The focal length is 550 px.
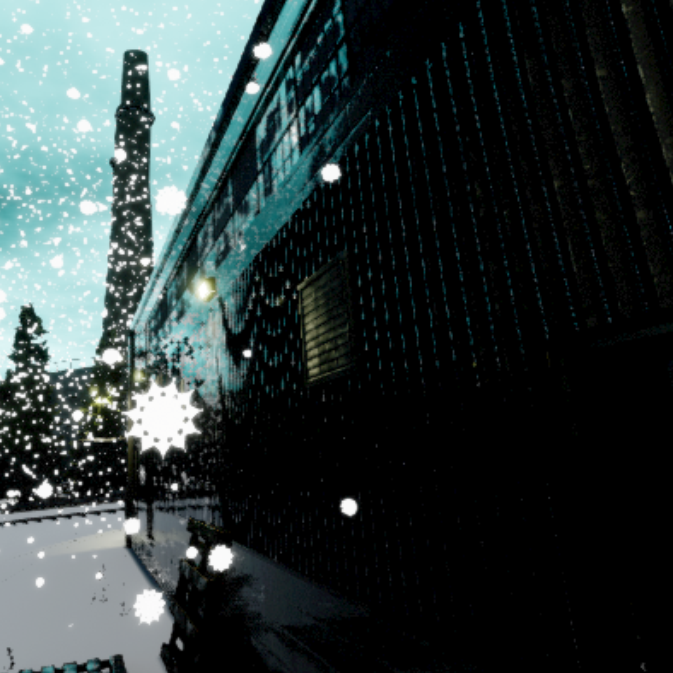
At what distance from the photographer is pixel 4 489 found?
134ft

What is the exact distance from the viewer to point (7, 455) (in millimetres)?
41459

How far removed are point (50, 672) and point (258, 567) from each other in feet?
11.6

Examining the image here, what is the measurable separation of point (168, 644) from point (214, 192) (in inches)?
283

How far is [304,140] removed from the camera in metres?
5.71

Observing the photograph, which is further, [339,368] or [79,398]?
[79,398]

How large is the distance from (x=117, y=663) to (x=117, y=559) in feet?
33.4

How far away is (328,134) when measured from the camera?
4.83 meters

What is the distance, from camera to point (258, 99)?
6761 millimetres

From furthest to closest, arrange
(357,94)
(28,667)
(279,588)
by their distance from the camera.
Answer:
(28,667) > (279,588) > (357,94)

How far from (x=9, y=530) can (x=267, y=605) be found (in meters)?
28.6

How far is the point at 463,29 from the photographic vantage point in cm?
320

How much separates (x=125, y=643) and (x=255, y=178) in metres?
7.75

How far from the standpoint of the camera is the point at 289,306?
564cm

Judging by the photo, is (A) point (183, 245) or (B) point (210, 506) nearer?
(B) point (210, 506)

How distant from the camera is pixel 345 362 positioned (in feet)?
14.6

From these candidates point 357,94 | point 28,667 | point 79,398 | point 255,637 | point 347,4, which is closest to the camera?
point 357,94

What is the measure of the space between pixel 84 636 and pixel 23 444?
50.6 meters

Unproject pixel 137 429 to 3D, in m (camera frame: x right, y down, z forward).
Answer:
(-0.53, 0.24, 1.41)

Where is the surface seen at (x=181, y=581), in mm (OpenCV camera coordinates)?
(-2452, 3787, 8575)

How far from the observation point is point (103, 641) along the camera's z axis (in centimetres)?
908

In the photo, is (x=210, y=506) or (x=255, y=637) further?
(x=210, y=506)

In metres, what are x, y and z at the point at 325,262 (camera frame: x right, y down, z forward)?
(-0.12, -0.68, 4.87)
